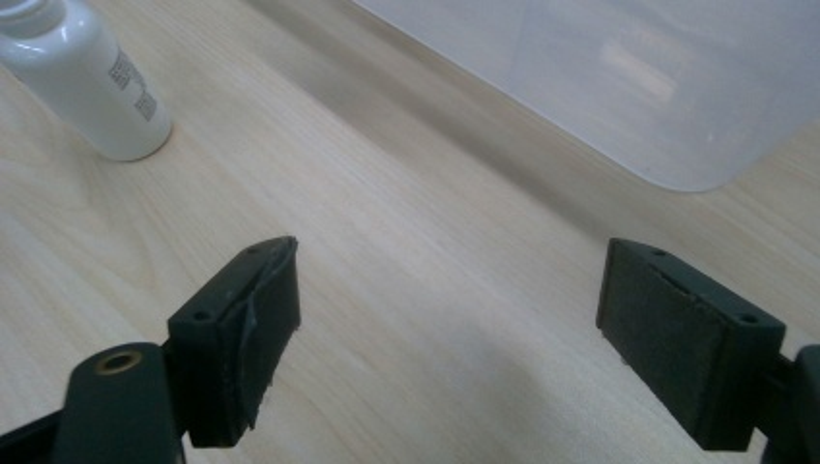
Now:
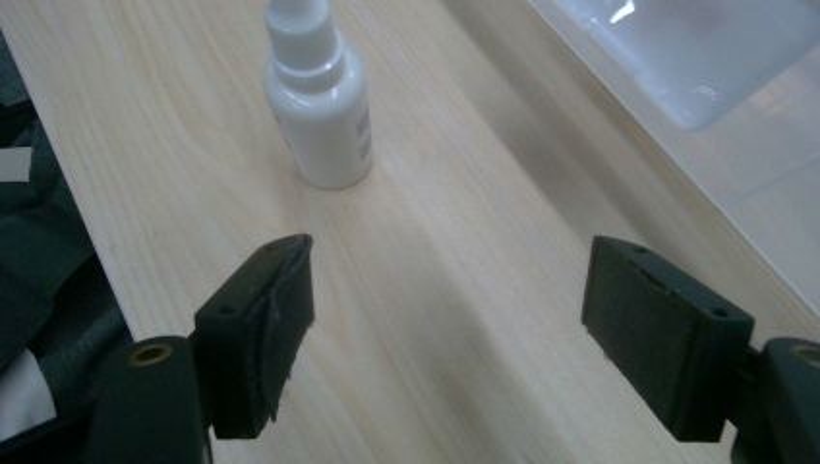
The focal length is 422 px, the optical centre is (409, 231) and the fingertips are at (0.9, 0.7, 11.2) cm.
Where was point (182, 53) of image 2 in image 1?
out of view
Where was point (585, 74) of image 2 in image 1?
[369, 16]
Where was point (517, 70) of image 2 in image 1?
[304, 26]
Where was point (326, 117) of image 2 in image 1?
[63, 61]
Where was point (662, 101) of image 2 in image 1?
out of view
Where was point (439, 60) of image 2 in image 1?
[231, 34]
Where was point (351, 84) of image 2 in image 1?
[80, 22]
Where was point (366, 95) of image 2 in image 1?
[109, 39]
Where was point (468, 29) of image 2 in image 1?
[255, 5]
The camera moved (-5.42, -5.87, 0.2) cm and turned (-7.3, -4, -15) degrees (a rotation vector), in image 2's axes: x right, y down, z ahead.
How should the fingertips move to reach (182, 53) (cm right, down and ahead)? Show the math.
In image 1: out of view, so can't triangulate
Depth by eye ≈ 18.2 cm
Right of the camera ≈ -9.9 cm
Down from the camera ≈ -7.8 cm
From the fingertips = (right, down, depth) - fingertips = (-9.9, -7.8, 18.2) - (0.9, 0.7, 11.2) = (-10.8, -8.5, 7.0) cm
Would closing now pinch that exact spot? no
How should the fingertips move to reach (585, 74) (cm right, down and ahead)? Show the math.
In image 1: (369, 16)
Lens distortion: small
Corrected for the turn = (369, 16) rotated by (7.3, 4, 15) degrees = (465, -56)
Parallax in y = -56 - 74 = -130 px
Pixels from centre = -56 - 231 = -287 px
Depth = (focal length × move down - pixels from centre × move ahead) / parallax = (422 × (-5.87) - (-287) × 0.2) / (-130) = (-2477.14 - (-57.4)) / (-130) = -2419.74 / (-130) = 18.6 cm
Right of the camera = (x - centre x) × depth / focal length = (585 - 409) × 18.6 / 422 = 7.8 cm
Down from the camera = (y - centre y) × depth / focal length = (74 - 231) × 18.6 / 422 = -6.9 cm
From the fingertips = (right, down, depth) - fingertips = (7.8, -6.9, 18.6) - (0.9, 0.7, 11.2) = (6.9, -7.6, 7.4) cm
Would closing now pinch that exact spot? no
